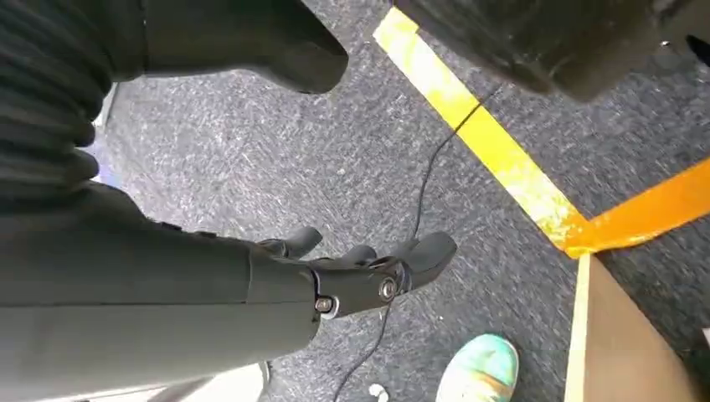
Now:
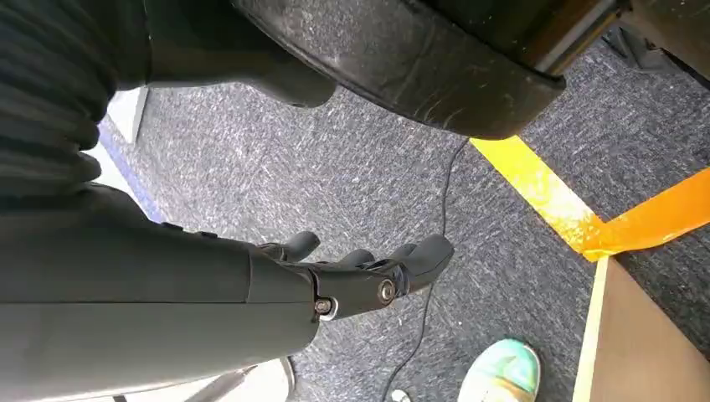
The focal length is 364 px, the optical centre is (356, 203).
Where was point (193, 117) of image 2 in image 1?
[170, 101]
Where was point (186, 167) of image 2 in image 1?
[160, 152]
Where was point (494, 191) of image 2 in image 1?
[481, 187]
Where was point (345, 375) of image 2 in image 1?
[322, 370]
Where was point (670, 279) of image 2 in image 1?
[646, 276]
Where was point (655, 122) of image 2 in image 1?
[641, 124]
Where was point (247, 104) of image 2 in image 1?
[229, 89]
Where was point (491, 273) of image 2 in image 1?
[474, 268]
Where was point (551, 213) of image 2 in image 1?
[536, 210]
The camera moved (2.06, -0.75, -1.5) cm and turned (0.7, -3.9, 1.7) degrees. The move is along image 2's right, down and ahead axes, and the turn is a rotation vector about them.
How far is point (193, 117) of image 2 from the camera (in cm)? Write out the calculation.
Match in image 1: (170, 101)
Lens distortion: small
Corrected for the turn = (170, 101) rotated by (-0.7, 3.9, -1.7) degrees = (198, 114)
Parallax in x = 198 - 193 = 5 px, too small to triangulate
Estimated depth: about 118.7 cm
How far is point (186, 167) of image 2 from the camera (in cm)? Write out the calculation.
Match in image 1: (160, 152)
Lens distortion: small
Corrected for the turn = (160, 152) rotated by (-0.7, 3.9, -1.7) degrees = (190, 163)
Parallax in x = 190 - 186 = 4 px, too small to triangulate
Estimated depth: about 129.6 cm
